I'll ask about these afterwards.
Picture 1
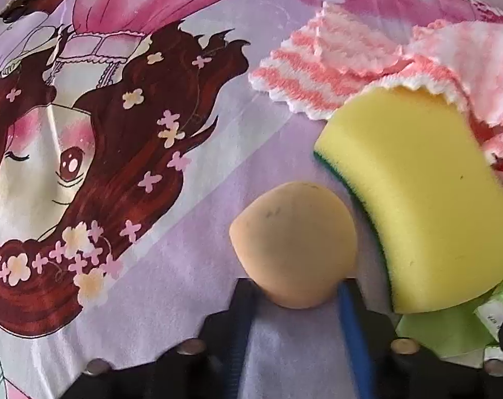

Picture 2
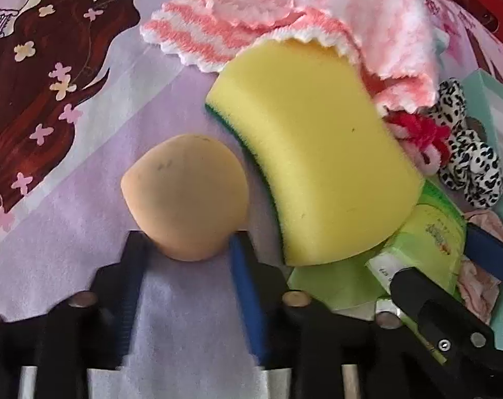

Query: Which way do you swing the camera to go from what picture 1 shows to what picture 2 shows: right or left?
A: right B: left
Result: A
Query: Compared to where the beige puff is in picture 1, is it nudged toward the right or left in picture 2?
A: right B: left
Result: B
